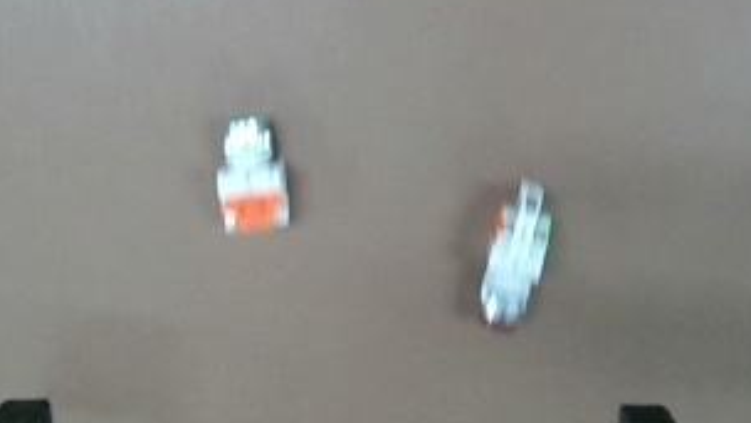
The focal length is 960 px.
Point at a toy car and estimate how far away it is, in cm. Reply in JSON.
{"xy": [522, 228], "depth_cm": 54.6}
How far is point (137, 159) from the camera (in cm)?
57.9
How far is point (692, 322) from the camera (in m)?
0.588
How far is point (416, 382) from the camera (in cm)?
58.8
